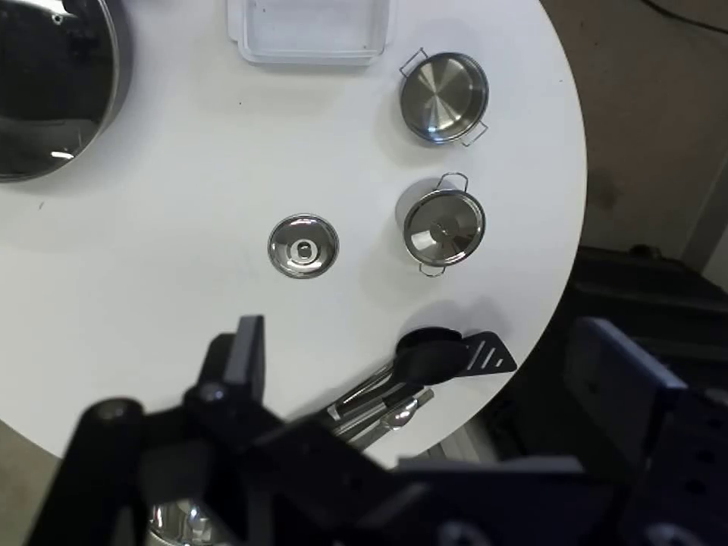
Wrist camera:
[request] will need to grip the silver lid at x=304, y=241, how wide is it
(A) 5 centimetres (B) 18 centimetres (C) 34 centimetres (D) 9 centimetres
[reply] D
